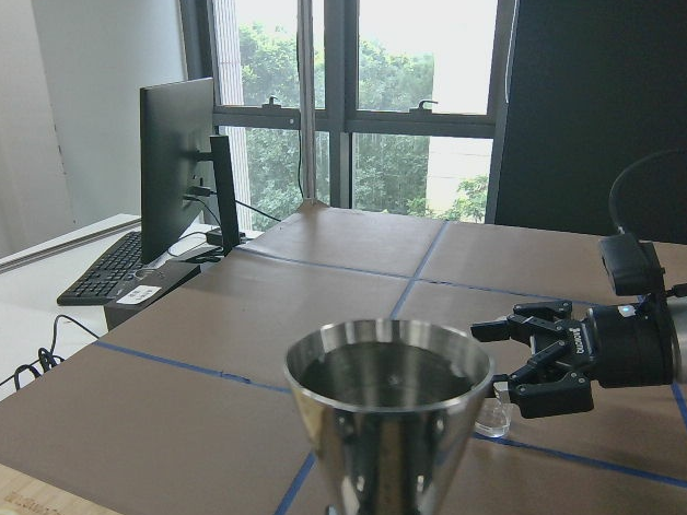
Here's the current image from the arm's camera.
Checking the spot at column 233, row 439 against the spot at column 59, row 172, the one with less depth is the spot at column 233, row 439.
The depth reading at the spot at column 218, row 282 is 96.3 cm.
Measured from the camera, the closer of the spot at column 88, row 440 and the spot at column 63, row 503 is the spot at column 63, row 503.
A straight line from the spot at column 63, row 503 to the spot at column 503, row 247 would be 95.6 cm long.
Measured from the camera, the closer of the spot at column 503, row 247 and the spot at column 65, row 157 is the spot at column 503, row 247.
